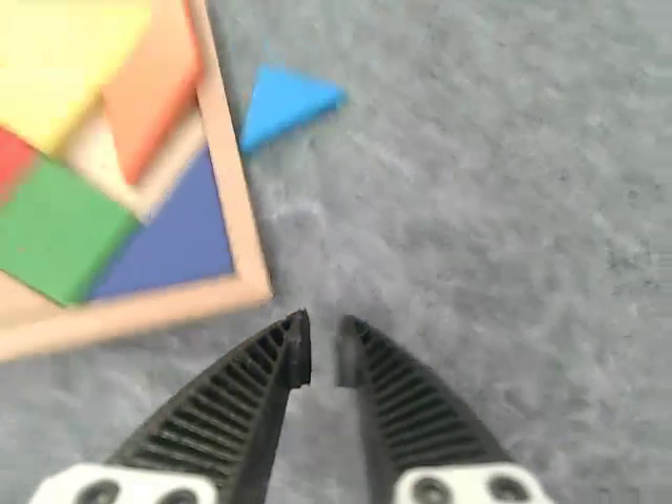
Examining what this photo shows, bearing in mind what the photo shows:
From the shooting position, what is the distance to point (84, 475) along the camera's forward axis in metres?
0.072

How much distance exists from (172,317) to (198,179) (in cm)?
5.0

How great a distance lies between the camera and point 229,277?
0.553ft

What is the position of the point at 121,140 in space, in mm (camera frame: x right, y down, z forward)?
(-80, -40, 171)

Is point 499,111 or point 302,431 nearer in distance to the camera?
point 302,431

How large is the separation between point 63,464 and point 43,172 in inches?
3.78

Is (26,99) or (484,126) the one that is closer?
(26,99)

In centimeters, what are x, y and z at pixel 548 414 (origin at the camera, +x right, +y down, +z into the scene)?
(7.7, 6.2, 18.1)

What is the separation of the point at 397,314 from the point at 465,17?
0.142 meters

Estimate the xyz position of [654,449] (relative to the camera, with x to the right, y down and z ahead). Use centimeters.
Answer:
(12.2, 7.8, 18.6)

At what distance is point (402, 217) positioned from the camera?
0.618 ft

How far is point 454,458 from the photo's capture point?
8.2 cm

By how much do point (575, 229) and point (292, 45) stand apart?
0.468ft

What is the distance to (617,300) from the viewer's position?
19.8 cm

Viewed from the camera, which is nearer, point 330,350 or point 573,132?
point 330,350

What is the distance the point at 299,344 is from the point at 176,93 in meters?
0.109

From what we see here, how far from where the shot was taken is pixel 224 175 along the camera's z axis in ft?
0.573

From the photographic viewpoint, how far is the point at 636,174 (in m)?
0.216

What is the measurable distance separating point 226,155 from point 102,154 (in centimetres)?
4.4

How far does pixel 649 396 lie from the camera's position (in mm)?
191

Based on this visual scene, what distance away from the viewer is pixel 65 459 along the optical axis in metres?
0.150
